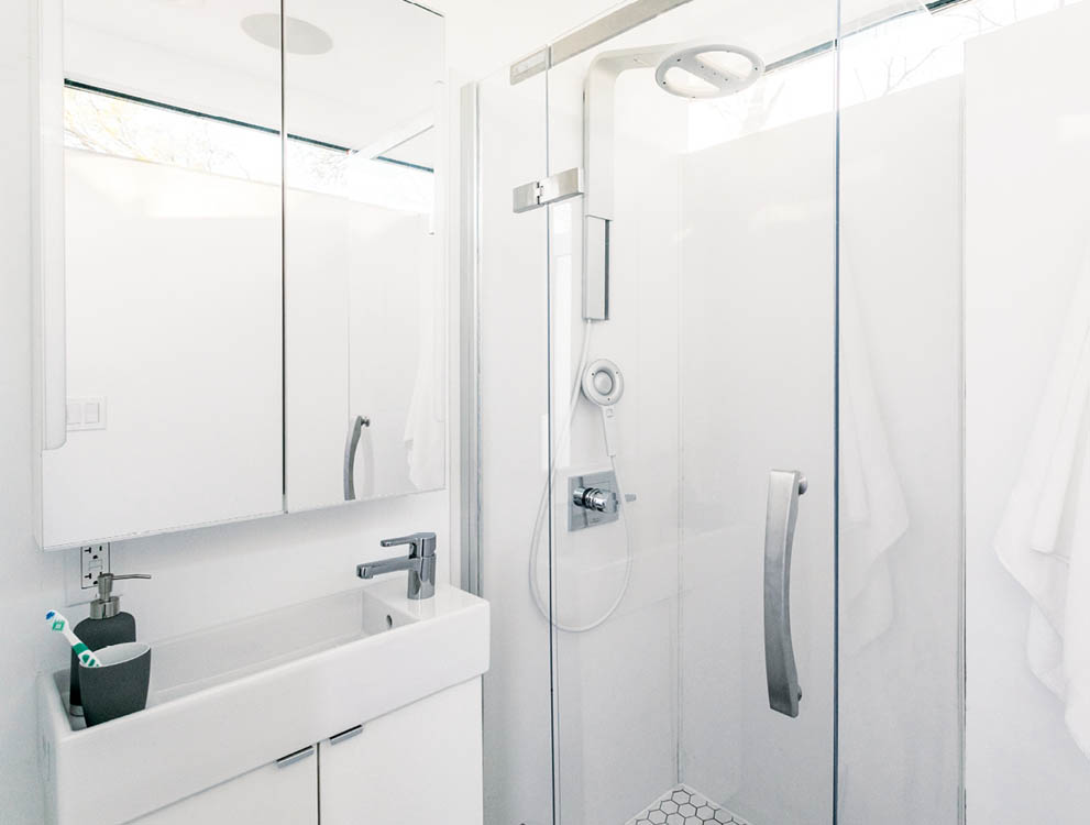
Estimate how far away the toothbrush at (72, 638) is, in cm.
95.5
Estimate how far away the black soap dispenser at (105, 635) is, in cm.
107.9
